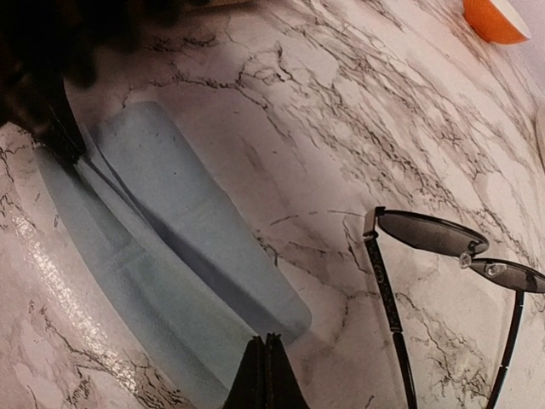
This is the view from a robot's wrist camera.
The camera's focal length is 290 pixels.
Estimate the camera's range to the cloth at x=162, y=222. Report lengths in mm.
It's about 121mm away.
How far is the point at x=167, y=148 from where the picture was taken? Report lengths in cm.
The camera is 13.0cm from the point at x=167, y=148.
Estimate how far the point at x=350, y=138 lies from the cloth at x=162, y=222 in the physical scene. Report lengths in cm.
Around 10.9cm, point to point.
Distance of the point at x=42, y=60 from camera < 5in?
Yes
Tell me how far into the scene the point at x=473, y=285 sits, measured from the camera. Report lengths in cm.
It's 15.5cm away.
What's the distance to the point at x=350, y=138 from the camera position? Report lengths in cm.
Estimated at 15.8cm.
